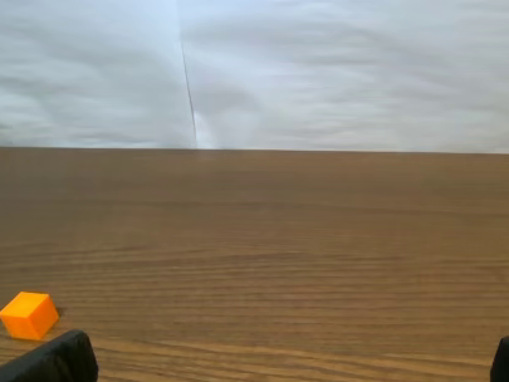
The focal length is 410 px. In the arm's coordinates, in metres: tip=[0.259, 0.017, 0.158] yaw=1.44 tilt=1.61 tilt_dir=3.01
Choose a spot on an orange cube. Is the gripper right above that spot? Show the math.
Orange cube: pixel (30, 316)
Where the gripper would land: below the picture
Offset right in the picture ≈ -0.220 m
Offset up in the picture ≈ 0.149 m
Picture right, in the arm's axes = (cos(yaw), sin(yaw)) = (cos(1.44), sin(1.44)) = (0.130, 0.991)
Picture up, in the arm's axes = (-sin(yaw), cos(yaw)) = (-0.991, 0.130)
Move = offset right × picture right + offset up × picture up = -0.220 × (0.130, 0.991) + 0.149 × (-0.991, 0.130) = (-0.176, -0.199) m
Goal = tip + move = (0.259, 0.017) + (-0.176, -0.199) = (0.083, -0.182) m
Length of the move = √((-0.176)² + (-0.199)²) = 0.266 m
Lined up (within 0.02 m)? 0.266 ≥ 0.02, so no
